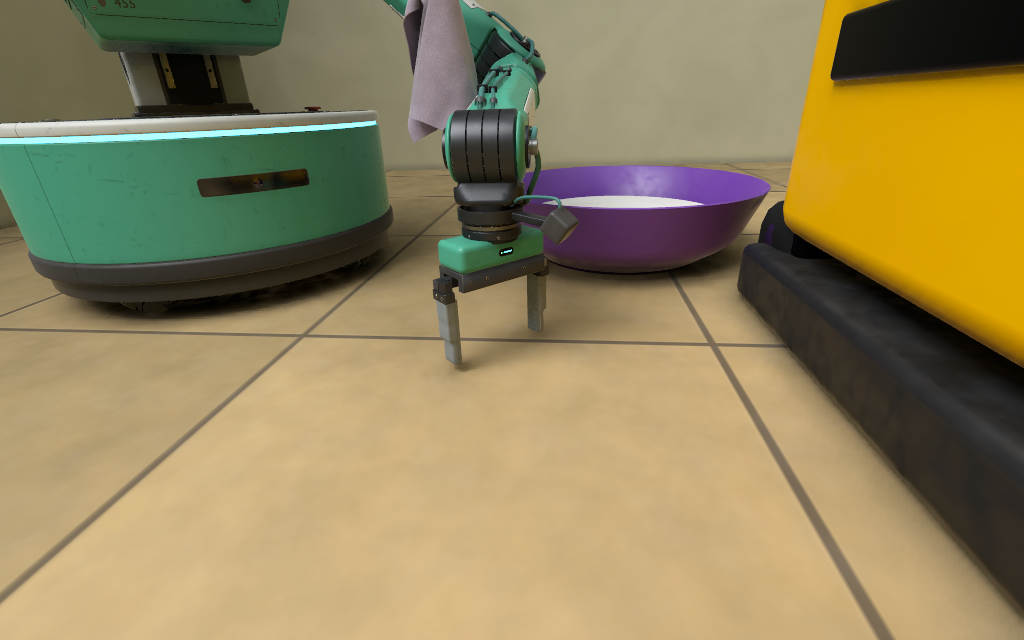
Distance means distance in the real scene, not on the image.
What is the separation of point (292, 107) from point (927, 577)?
2.60 metres

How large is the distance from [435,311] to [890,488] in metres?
0.53

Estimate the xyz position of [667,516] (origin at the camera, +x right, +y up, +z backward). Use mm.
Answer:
(110, -139, -333)

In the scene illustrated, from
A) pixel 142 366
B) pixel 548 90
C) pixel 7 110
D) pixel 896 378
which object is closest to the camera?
pixel 896 378

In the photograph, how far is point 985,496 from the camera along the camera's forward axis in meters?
0.28

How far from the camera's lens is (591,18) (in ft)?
6.36

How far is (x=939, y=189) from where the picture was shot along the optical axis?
1.146 feet

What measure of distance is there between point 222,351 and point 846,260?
72.0cm

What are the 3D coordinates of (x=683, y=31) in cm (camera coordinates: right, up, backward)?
(70.1, 117.9, -192.2)

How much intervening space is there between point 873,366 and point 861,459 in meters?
0.08

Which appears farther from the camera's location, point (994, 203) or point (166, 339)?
point (166, 339)

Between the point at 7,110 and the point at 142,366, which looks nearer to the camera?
the point at 142,366

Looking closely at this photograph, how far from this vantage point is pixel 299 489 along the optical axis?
0.37 meters

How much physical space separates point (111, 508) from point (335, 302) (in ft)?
1.34

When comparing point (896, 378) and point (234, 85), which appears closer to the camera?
point (896, 378)

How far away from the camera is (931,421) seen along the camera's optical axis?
0.32 m

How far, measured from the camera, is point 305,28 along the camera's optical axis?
2.08 meters

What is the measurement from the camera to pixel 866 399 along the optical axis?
39.1 centimetres

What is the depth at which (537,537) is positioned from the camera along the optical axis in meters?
0.32

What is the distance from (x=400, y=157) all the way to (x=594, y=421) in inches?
83.24

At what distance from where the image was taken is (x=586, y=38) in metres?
1.97

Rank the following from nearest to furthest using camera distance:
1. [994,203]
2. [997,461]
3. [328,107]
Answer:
[997,461] → [994,203] → [328,107]

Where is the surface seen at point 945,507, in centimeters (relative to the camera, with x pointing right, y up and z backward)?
(28.4, -12.3, -30.8)
